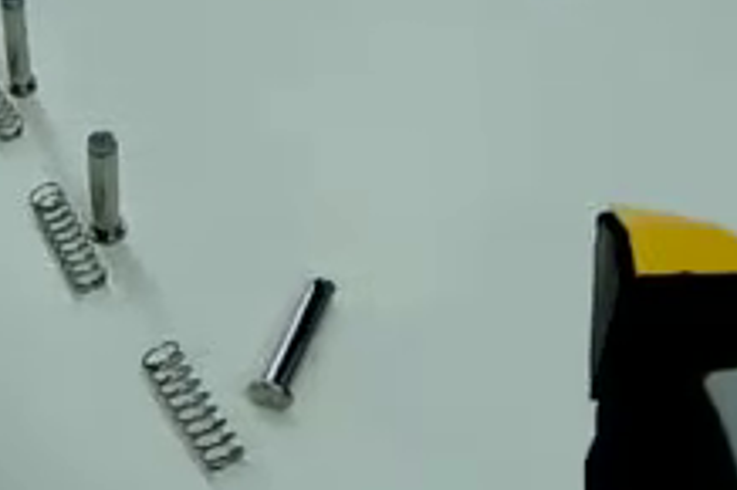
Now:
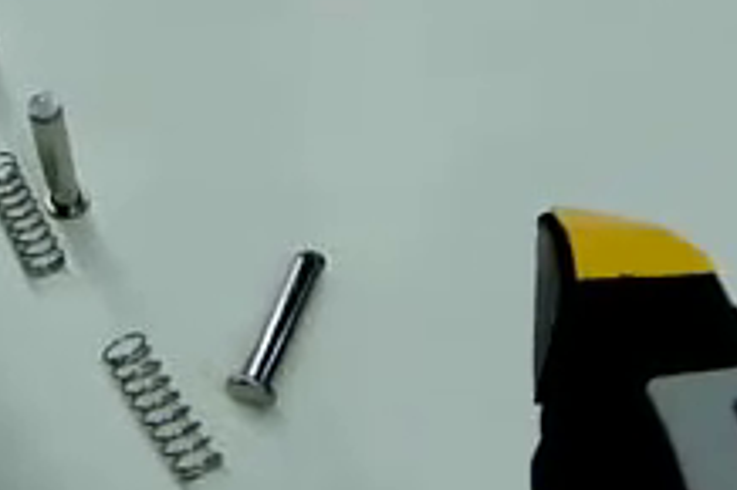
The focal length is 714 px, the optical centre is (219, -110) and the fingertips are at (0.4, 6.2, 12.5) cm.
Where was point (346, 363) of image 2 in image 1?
[357, 377]
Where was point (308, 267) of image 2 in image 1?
[319, 292]
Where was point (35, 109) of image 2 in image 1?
[93, 145]
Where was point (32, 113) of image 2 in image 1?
[90, 148]
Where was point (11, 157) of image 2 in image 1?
[58, 186]
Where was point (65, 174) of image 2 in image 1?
[111, 204]
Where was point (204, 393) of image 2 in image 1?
[228, 396]
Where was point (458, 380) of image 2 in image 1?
[468, 394]
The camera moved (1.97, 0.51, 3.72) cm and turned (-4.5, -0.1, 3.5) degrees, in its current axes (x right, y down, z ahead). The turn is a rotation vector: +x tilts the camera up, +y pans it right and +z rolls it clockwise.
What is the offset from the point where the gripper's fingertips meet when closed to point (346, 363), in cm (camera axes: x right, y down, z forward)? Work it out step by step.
Same point in image 1: (357, 377)
Lens distortion: too large to triangulate
Depth ≈ 19.2 cm
Right of the camera ≈ 4.1 cm
Down from the camera ≈ 15.4 cm
From the fingertips = (right, down, depth) - fingertips = (4.1, 15.4, 19.2) - (0.4, 6.2, 12.5) = (3.7, 9.2, 6.7) cm
Would the fingertips close on that exact spot? no
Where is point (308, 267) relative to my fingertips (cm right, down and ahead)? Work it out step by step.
Same point in image 1: (319, 292)
Lens distortion: too large to triangulate
Depth ≈ 21.8 cm
Right of the camera ≈ 3.0 cm
Down from the camera ≈ 12.9 cm
From the fingertips = (right, down, depth) - fingertips = (3.0, 12.9, 21.8) - (0.4, 6.2, 12.5) = (2.6, 6.7, 9.3) cm
Would the fingertips close on that exact spot? no
